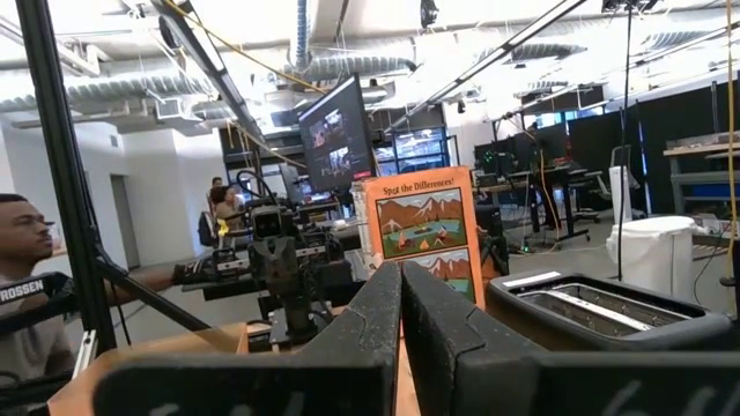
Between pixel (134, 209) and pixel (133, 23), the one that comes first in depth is pixel (133, 23).
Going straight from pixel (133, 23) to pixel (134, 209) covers 3.0 meters.
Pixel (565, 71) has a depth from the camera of 5.3 meters.
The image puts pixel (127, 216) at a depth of 5.4 meters.
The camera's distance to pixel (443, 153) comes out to 5.4 meters.
